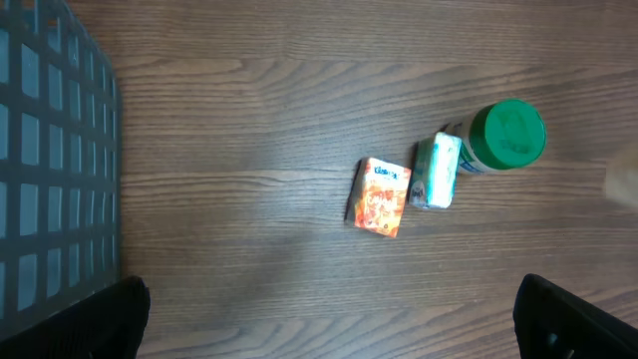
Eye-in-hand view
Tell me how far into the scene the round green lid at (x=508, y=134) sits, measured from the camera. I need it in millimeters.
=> ~301 mm
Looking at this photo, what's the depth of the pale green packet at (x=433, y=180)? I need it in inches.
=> ~13 in
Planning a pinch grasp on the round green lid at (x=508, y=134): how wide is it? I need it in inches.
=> ~3 in
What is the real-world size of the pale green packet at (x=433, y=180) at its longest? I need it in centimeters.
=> ~8 cm
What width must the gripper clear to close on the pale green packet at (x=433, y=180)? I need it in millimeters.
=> ~44 mm
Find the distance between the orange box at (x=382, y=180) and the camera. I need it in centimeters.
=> ~34 cm
